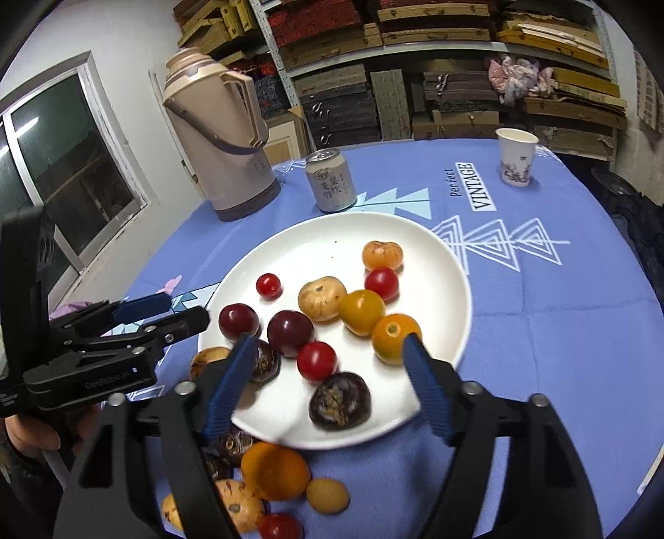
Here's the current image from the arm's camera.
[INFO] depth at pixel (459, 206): 12.4 inches
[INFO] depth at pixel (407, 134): 45.9 inches
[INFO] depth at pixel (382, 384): 7.0 inches
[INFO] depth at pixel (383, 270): 8.7 inches
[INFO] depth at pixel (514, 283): 8.0 inches
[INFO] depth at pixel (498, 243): 9.7 inches
